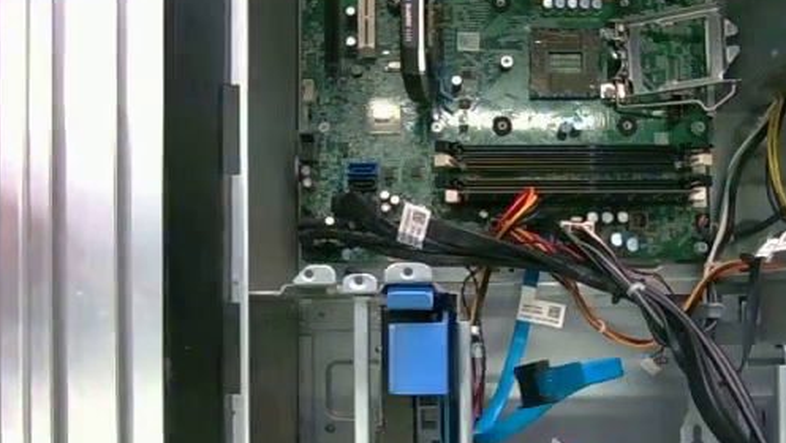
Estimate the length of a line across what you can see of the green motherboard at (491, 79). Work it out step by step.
True span ≈ 24.1 cm
Endpoints: (301, 78), (716, 81)
Apparent span = sqrt((716 - 301)^2 + (81 - 78)^2) = 415 px
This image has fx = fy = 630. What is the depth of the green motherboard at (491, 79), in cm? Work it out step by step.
Depth = focal length * true span / apparent span = 630 * 24.1 / 415 = 36.6 cm
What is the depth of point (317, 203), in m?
0.369
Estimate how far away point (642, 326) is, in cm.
38.5
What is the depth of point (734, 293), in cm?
34.2
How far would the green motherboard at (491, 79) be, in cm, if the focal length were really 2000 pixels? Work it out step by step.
Depth = focal length * true span / apparent span = 2000 * 24.1 / 415 = 116.1 cm
